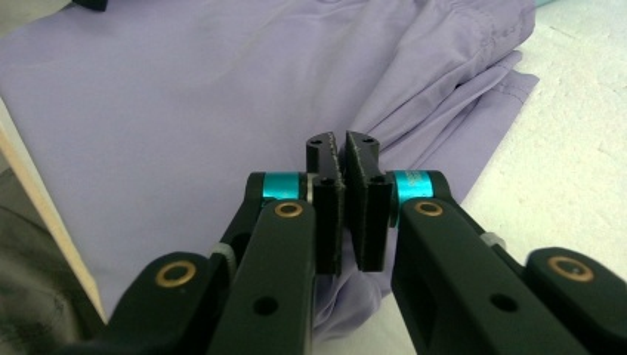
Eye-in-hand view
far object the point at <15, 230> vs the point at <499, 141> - The point at <15, 230>.
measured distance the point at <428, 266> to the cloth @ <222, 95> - 116 mm.
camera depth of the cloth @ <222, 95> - 144 mm.
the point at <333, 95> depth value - 133 mm.
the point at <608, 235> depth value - 116 mm.
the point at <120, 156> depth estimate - 135 mm.
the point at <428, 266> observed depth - 64 mm.
